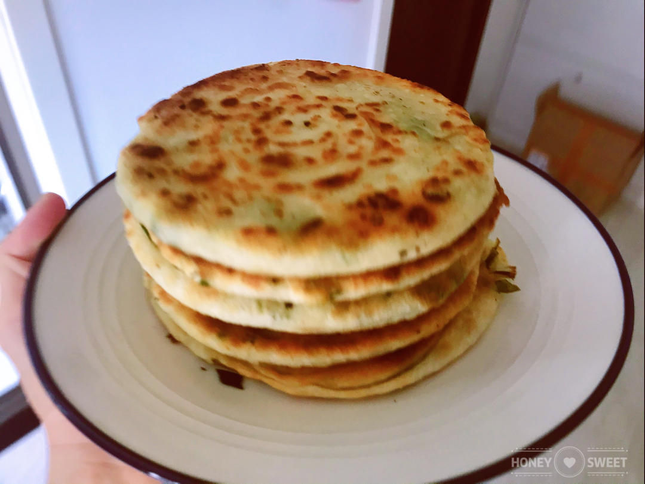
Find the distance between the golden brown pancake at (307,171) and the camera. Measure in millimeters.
approx. 270mm
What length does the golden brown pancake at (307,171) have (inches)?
approx. 5.4in
